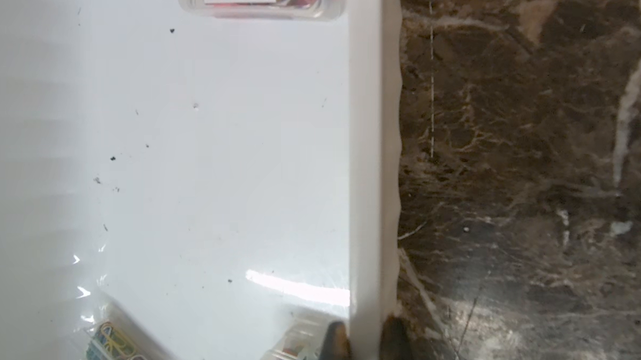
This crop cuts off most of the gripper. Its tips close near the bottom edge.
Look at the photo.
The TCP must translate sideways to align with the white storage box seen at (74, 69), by 15 cm to the left.
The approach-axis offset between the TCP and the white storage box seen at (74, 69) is 12 cm.
